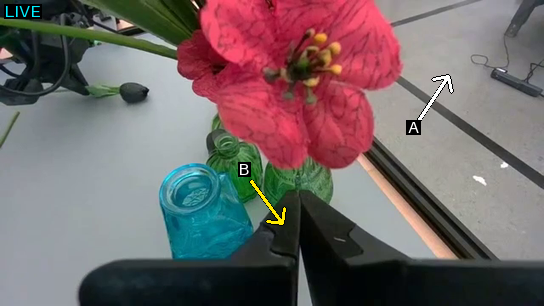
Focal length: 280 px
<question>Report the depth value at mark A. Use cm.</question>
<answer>around 201.0 cm</answer>
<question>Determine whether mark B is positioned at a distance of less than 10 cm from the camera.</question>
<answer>yes</answer>
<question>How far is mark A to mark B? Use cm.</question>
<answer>around 239.5 cm</answer>
